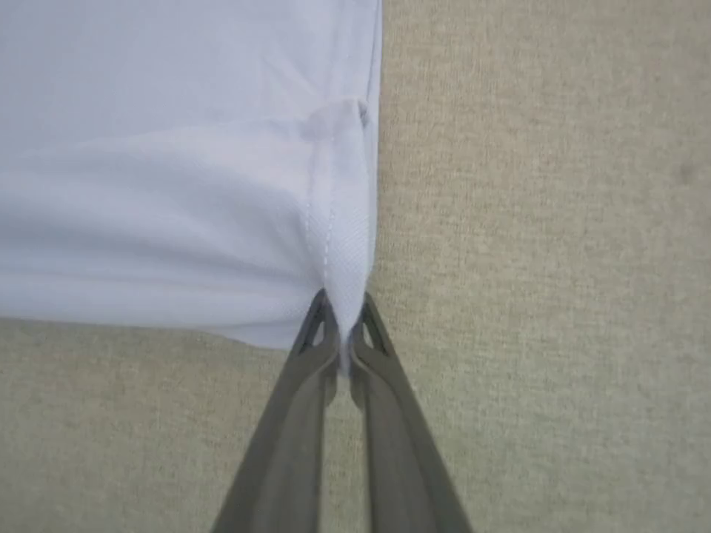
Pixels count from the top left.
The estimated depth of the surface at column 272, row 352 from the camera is 14.6 cm.
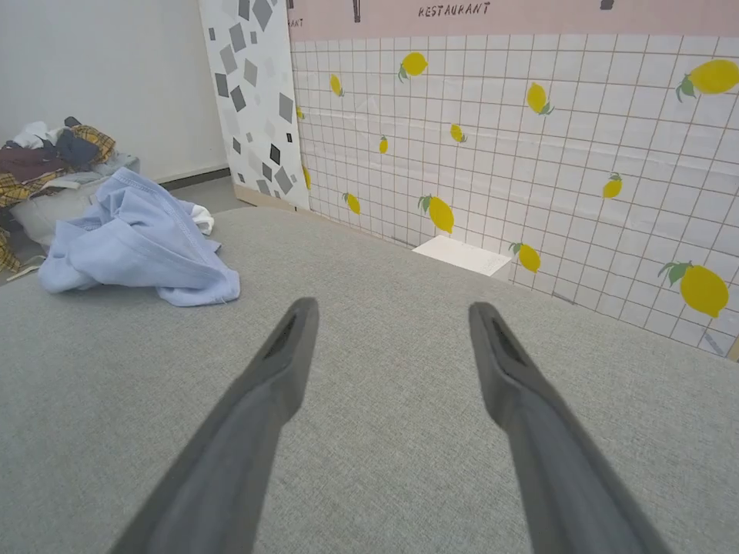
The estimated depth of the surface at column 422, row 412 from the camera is 24.9 cm.
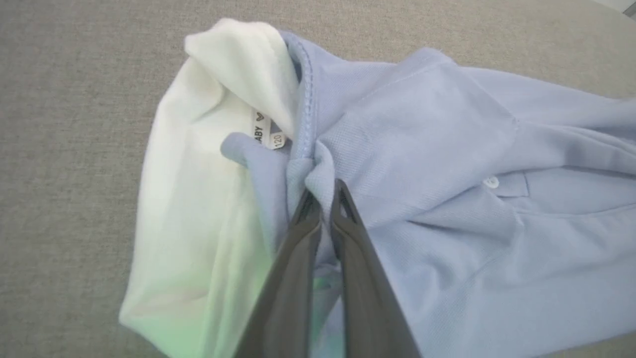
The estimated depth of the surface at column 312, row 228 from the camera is 8.1 cm.
